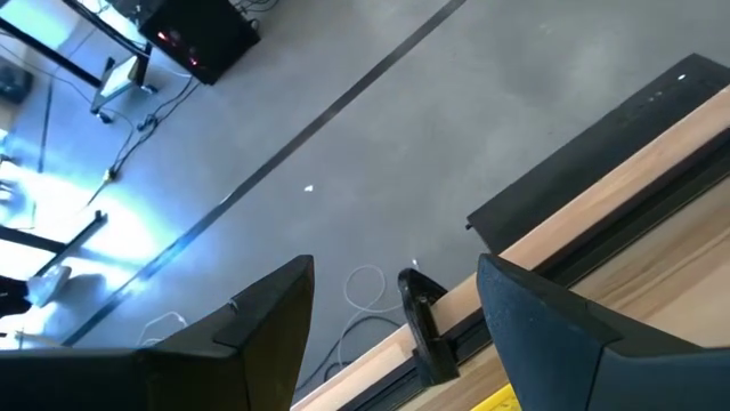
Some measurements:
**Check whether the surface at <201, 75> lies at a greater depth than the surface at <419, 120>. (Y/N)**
Y

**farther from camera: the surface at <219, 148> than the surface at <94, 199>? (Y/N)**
N

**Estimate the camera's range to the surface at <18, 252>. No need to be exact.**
2.5 m

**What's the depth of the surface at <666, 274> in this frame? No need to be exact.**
0.2 m

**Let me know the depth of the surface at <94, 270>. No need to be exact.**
2.3 m

